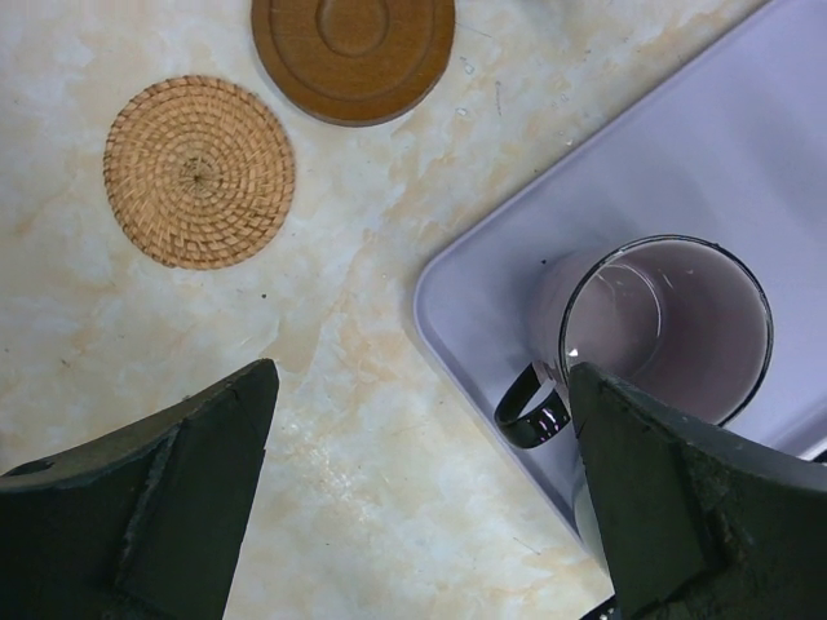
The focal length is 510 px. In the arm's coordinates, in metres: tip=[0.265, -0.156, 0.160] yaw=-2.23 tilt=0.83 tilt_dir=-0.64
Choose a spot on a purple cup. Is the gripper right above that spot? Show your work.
Purple cup: pixel (666, 330)
Going straight down, the gripper lands at: (433, 334)
Error right in the image: about 0.130 m
Error up in the image: about 0.002 m
Image right, in the arm's axes = (cos(yaw), sin(yaw)) = (cos(-2.23), sin(-2.23)) = (-0.612, -0.790)
Image up, in the arm's axes = (-sin(yaw), cos(yaw)) = (0.790, -0.612)
Move = error right * image right + error up * image up = 0.130 * (-0.612, -0.790) + 0.002 * (0.790, -0.612) = (-0.078, -0.104) m
New position = tip + move = (0.265, -0.156) + (-0.078, -0.104) = (0.187, -0.260) m
Distance to move = sqrt((-0.078)^2 + (-0.104)^2) = 0.130 m
Lined up (within 0.02 m)? 0.130 >= 0.02, so no
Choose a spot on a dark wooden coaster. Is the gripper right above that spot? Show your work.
Dark wooden coaster: pixel (353, 52)
Going straight down, the gripper lands at: (433, 334)
Error right in the image: about -0.042 m
Error up in the image: about 0.154 m
Image right, in the arm's axes = (cos(yaw), sin(yaw)) = (cos(-2.23), sin(-2.23)) = (-0.612, -0.790)
Image up, in the arm's axes = (-sin(yaw), cos(yaw)) = (0.790, -0.612)
Move = error right * image right + error up * image up = -0.042 * (-0.612, -0.790) + 0.154 * (0.790, -0.612) = (0.147, -0.061) m
New position = tip + move = (0.265, -0.156) + (0.147, -0.061) = (0.412, -0.217) m
Distance to move = sqrt(0.147^2 + (-0.061)^2) = 0.159 m
Lined up (within 0.02 m)? 0.159 >= 0.02, so no
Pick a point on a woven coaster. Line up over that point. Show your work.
Woven coaster: pixel (199, 171)
Going straight down, the gripper lands at: (433, 334)
Error right in the image: about -0.128 m
Error up in the image: about 0.092 m
Image right, in the arm's axes = (cos(yaw), sin(yaw)) = (cos(-2.23), sin(-2.23)) = (-0.612, -0.790)
Image up, in the arm's axes = (-sin(yaw), cos(yaw)) = (0.790, -0.612)
Move = error right * image right + error up * image up = -0.128 * (-0.612, -0.790) + 0.092 * (0.790, -0.612) = (0.151, 0.045) m
New position = tip + move = (0.265, -0.156) + (0.151, 0.045) = (0.416, -0.111) m
Distance to move = sqrt(0.151^2 + 0.045^2) = 0.158 m
Already lined up (within 0.02 m)? 0.158 >= 0.02, so no
